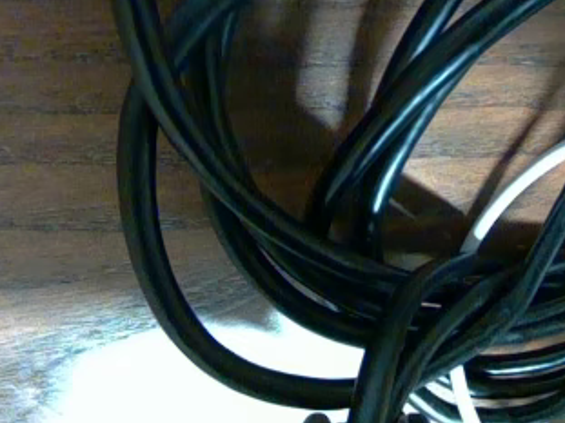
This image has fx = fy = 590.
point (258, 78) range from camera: 9.1 cm.
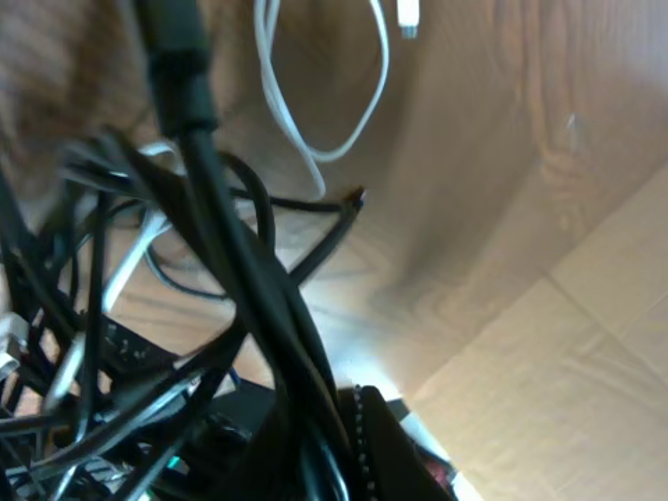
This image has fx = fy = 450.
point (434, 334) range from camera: 73.4 cm.
